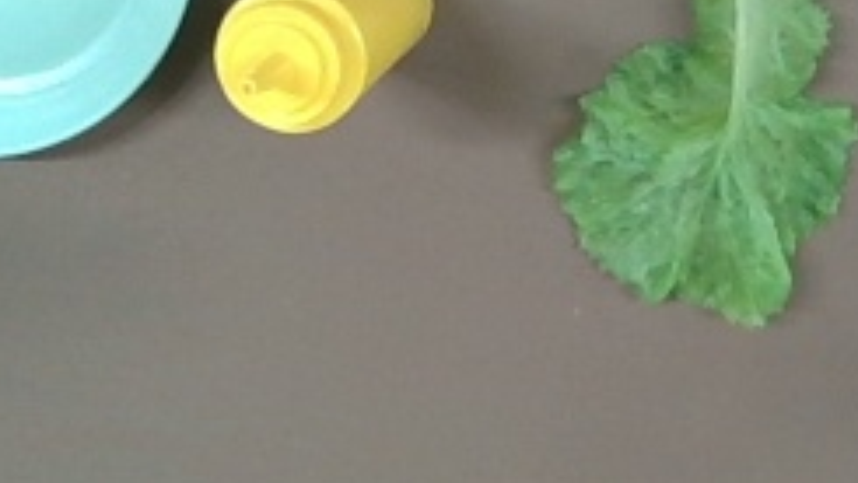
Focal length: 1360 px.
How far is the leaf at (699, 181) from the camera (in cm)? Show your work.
Actual span ~ 14.0 cm
Opposite edges: (621, 280), (828, 20)
Apparent span = sqrt((828 - 621)**2 + (280 - 20)**2) = 332 px
Distance = focal length * actual span / apparent span = 1360 * 14.0 / 332 = 57.3 cm
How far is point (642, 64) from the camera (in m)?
0.557
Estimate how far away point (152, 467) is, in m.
0.603
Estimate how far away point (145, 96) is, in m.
0.571
